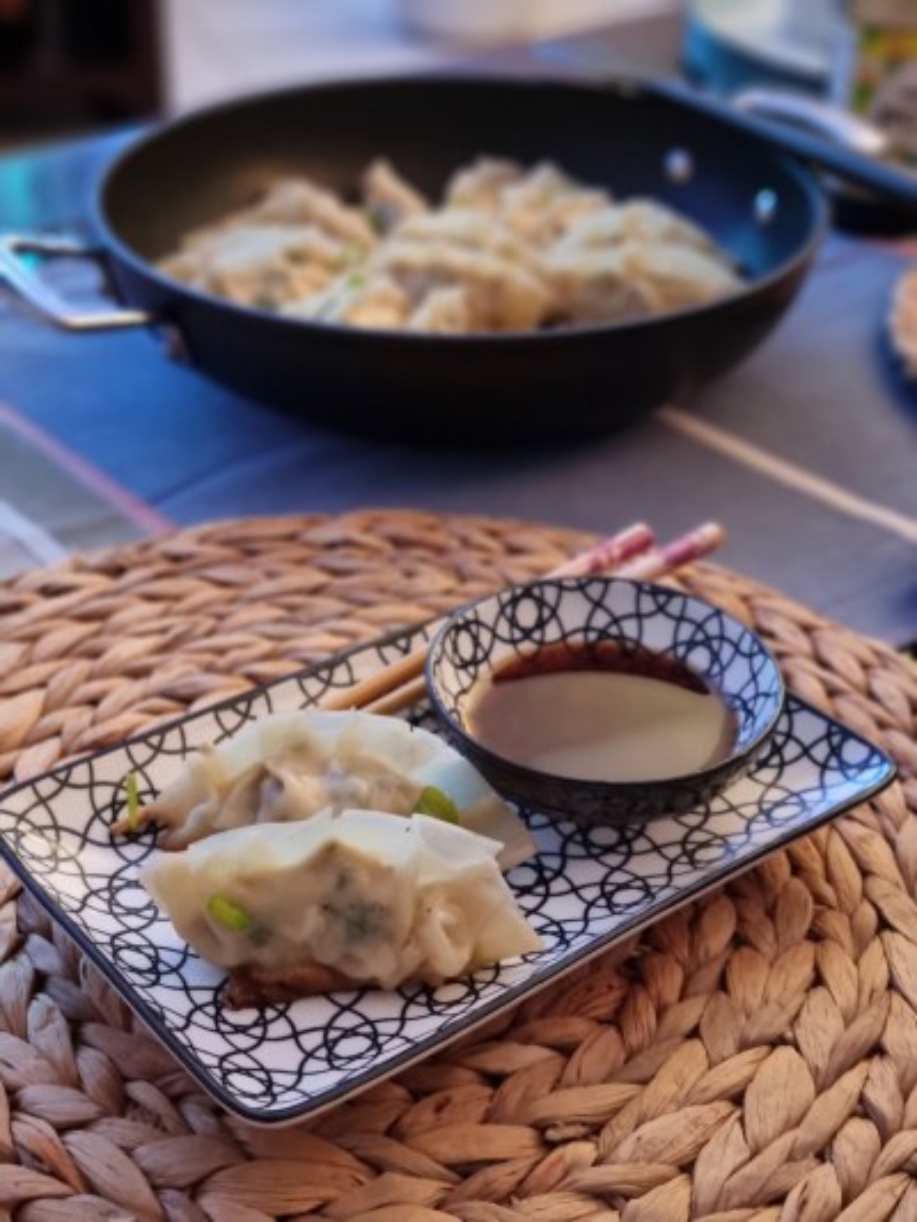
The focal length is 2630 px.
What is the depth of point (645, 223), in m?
0.946
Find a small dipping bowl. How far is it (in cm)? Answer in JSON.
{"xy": [606, 647], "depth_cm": 68.7}
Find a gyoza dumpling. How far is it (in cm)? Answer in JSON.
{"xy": [326, 778], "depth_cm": 62.9}
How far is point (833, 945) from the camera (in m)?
0.621
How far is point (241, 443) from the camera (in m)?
0.885
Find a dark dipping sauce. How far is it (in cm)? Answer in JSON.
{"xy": [601, 714], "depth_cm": 66.5}
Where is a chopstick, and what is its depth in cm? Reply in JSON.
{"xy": [583, 565], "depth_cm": 72.1}
